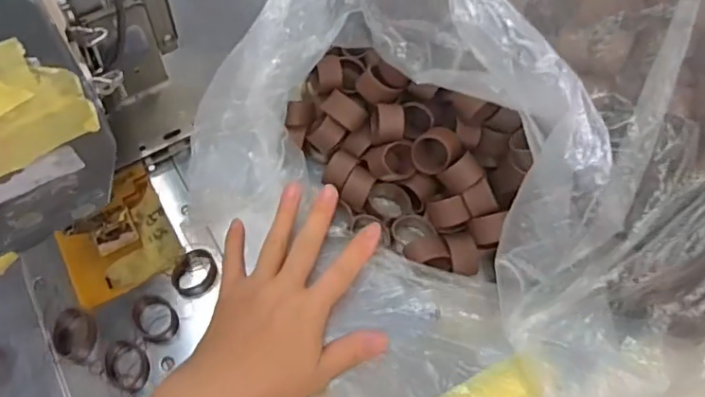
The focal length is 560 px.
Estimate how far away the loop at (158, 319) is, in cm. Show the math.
Endpoints: (156, 294), (156, 344)
Physical size: about 3.4 cm
Size in the image = 344 - 294 = 50 px
Depth = focal length * physical size / size in the image = 560 * 3.4 / 50 = 38.1 cm
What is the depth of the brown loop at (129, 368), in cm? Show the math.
Endpoints: (128, 340), (129, 395)
Physical size: about 3.6 cm
Size in the image = sqrt((129 - 128)^2 + (395 - 340)^2) = 55 px
Depth = focal length * physical size / size in the image = 560 * 3.6 / 55 = 36.7 cm
